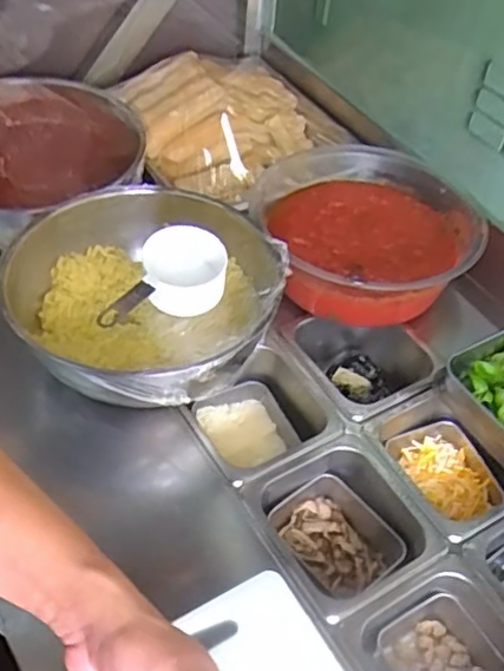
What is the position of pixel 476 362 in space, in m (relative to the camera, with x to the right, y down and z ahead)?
(0.269, 0.034, 0.814)

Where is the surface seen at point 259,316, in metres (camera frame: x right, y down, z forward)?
(0.008, -0.019, 0.739)

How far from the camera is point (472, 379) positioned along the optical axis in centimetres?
78.8

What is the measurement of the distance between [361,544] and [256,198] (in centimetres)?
49.5

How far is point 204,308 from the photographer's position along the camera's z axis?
76.8cm

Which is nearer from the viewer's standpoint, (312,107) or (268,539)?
(268,539)

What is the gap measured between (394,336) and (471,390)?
0.210 m

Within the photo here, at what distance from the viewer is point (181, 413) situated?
79.5 cm

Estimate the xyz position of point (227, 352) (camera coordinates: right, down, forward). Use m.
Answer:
(-0.025, 0.018, 0.688)

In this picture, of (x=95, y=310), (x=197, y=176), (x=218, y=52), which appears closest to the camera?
(x=95, y=310)

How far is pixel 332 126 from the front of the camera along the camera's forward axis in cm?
110.6

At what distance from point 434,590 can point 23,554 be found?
46.0cm

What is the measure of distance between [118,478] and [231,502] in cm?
13.1

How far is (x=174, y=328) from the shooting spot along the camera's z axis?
784 mm

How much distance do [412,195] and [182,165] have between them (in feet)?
1.103

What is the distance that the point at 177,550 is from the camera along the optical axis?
2.246ft

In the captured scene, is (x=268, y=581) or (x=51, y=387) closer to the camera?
(x=268, y=581)

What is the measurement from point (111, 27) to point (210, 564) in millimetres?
1048

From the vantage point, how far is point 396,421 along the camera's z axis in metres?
0.823

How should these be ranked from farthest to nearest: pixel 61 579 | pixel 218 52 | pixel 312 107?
1. pixel 218 52
2. pixel 312 107
3. pixel 61 579

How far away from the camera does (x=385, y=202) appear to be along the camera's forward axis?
101.7cm

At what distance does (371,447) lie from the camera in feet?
2.510
